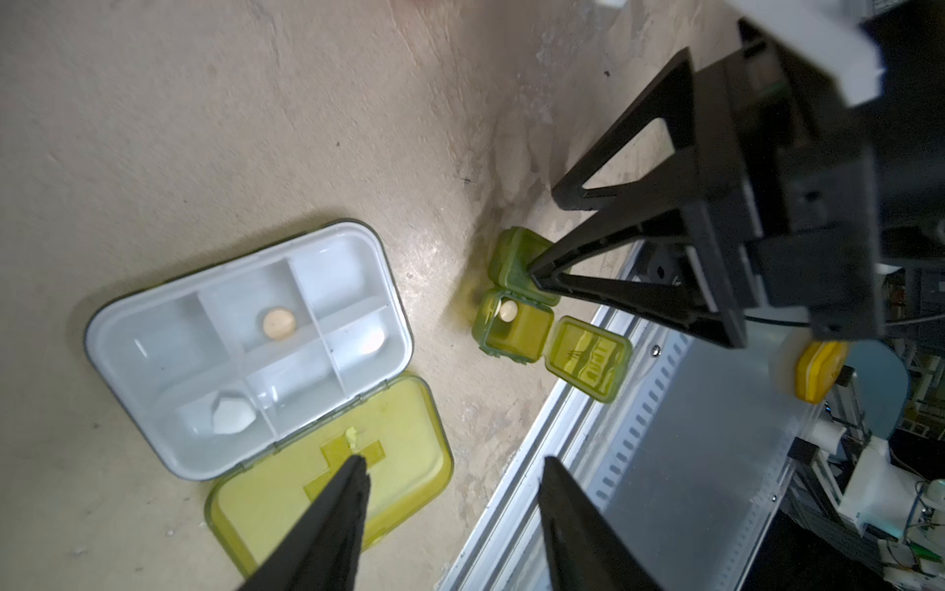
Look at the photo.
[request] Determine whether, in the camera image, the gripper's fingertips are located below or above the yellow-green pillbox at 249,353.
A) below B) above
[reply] A
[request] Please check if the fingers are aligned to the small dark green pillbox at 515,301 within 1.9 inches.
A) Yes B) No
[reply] A
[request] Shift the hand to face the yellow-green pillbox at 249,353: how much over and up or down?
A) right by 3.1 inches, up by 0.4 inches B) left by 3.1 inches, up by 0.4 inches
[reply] B
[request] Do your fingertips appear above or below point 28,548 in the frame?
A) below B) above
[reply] B
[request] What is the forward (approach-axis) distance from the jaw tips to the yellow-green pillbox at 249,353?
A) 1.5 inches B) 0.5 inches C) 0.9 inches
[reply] A
